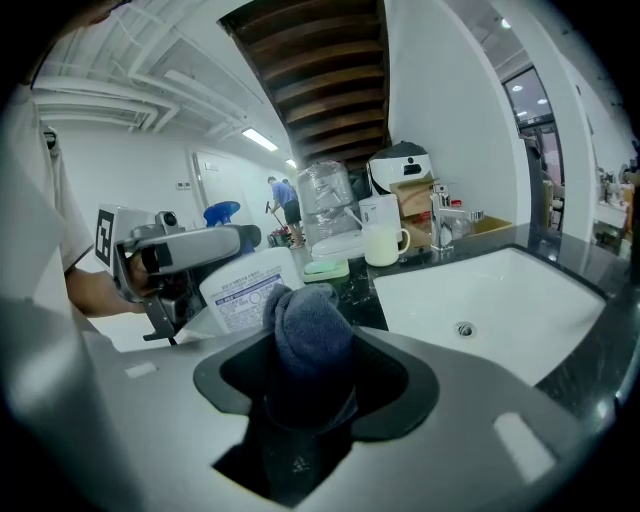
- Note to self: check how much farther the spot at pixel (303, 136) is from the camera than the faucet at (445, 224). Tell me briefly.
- The gap is 132.2 centimeters.
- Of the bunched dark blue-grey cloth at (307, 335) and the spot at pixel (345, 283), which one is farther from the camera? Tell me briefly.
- The spot at pixel (345, 283) is the more distant one.
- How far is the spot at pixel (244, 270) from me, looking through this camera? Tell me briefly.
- Close to 10.8 centimeters.
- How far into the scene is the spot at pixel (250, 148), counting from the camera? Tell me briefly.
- 290.8 centimeters or so.
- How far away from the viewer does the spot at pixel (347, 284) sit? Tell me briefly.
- About 32.3 centimeters from the camera.
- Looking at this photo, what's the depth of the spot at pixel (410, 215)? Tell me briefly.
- Estimated at 92.7 centimeters.
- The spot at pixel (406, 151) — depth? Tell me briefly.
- It's roughly 98.8 centimeters from the lens.
